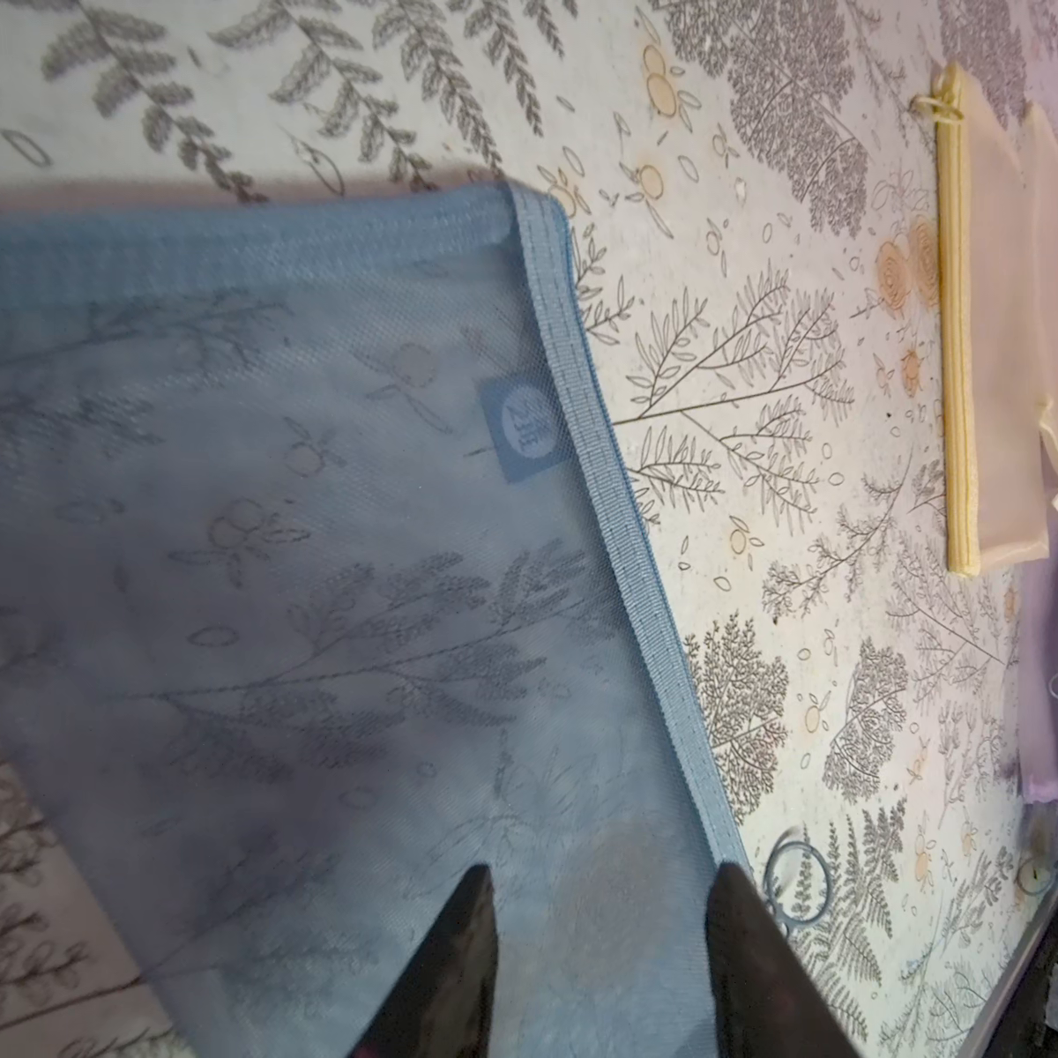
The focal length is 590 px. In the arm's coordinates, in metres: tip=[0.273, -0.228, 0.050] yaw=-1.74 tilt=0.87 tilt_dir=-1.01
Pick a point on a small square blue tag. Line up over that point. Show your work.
Small square blue tag: pixel (523, 413)
Going straight down, the gripper lands at: (490, 815)
Gap right in the image: about 0.006 m
Gap up in the image: about 0.082 m
Image right, in the arm's axes = (cos(yaw), sin(yaw)) = (cos(-1.74), sin(-1.74)) = (-0.168, -0.986)
Image up, in the arm's axes = (-sin(yaw), cos(yaw)) = (0.986, -0.168)
Move = gap right * image right + gap up * image up = 0.006 * (-0.168, -0.986) + 0.082 * (0.986, -0.168) = (0.080, -0.020) m
Goal = tip + move = (0.273, -0.228) + (0.080, -0.020) = (0.353, -0.248) m
Distance to move = sqrt(0.080^2 + (-0.020)^2) = 0.082 m
Lined up already (within 0.02 m)? 0.082 >= 0.02, so no
